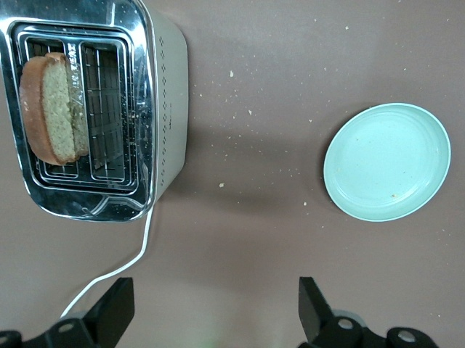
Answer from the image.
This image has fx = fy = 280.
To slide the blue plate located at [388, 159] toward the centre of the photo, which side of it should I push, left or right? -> Right
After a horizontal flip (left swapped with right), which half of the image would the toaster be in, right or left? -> Right
